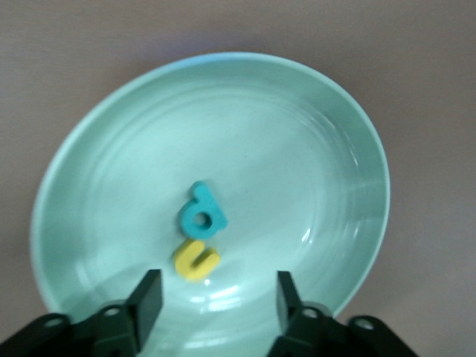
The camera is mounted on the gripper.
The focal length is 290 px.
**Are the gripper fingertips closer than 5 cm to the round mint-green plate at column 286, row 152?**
No.

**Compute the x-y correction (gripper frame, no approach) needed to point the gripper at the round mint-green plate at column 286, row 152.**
Right 3.9 cm and up 7.5 cm.

